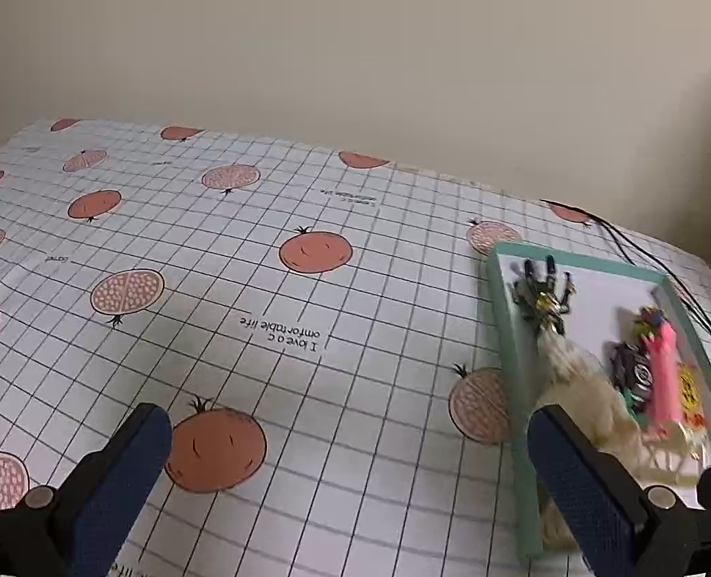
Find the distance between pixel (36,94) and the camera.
Roughly 65.2 cm

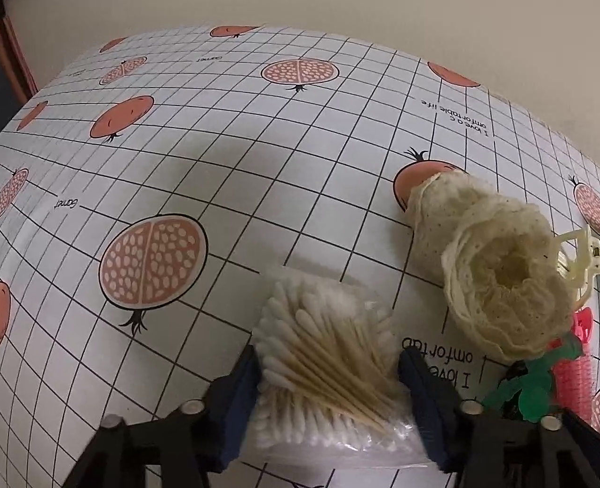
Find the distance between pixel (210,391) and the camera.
Roughly 8.3 cm

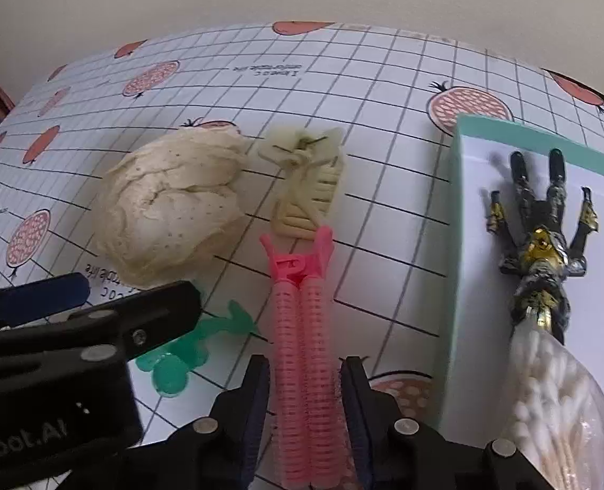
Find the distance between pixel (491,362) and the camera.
Roughly 11.9 cm

